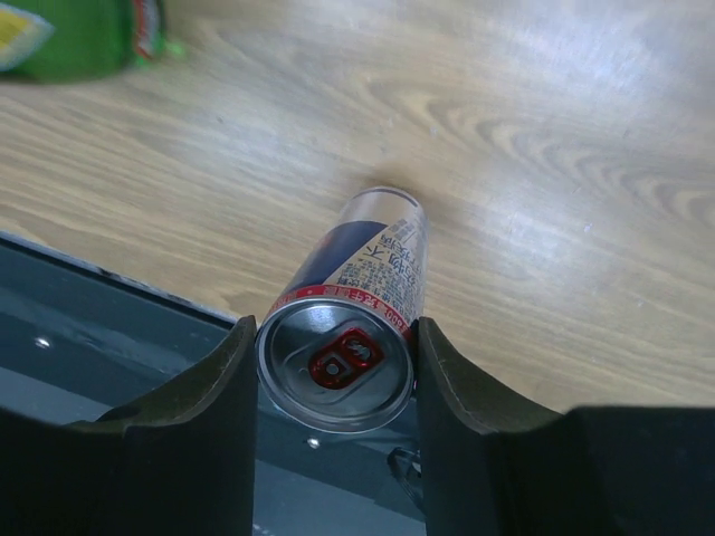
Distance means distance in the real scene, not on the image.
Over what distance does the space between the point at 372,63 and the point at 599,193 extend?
0.150 m

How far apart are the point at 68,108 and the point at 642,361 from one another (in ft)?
1.356

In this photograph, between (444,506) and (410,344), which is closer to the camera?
(444,506)

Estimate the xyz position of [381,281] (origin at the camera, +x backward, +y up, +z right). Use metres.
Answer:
(-0.142, -0.004, 0.007)

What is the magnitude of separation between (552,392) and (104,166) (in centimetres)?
34.9

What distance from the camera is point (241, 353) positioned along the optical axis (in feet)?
0.363

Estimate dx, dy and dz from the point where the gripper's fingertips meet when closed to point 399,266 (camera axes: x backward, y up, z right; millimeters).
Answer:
(-11, 21, 20)

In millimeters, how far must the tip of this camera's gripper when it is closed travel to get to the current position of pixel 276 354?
25

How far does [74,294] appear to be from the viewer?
34.0 centimetres

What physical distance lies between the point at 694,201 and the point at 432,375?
0.786 feet

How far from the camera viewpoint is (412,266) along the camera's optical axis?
0.171 meters

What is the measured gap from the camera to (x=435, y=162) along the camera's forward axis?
259mm

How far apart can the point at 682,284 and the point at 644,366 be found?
0.064 m

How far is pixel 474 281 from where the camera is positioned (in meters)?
0.288

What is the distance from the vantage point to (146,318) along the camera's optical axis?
340 millimetres

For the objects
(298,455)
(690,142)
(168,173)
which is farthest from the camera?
(298,455)

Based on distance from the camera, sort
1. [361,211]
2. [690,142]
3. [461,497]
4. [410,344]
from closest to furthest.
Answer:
[461,497] → [410,344] → [361,211] → [690,142]

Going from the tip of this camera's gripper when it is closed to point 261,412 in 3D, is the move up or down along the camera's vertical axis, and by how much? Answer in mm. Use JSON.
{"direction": "down", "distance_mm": 19}

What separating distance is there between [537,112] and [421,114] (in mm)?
63

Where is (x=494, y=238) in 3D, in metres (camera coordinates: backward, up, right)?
(-0.273, 0.020, 0.083)

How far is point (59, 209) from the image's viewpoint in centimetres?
31.0

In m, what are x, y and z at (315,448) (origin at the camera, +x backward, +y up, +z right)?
(-0.372, -0.152, -0.038)

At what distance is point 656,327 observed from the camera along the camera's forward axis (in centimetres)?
28.3

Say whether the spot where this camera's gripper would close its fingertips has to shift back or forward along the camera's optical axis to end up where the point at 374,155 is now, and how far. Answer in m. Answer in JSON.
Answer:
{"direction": "forward", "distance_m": 0.113}

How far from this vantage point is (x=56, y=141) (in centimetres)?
28.8

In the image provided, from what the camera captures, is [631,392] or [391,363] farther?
[631,392]

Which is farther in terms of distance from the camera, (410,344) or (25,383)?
(25,383)
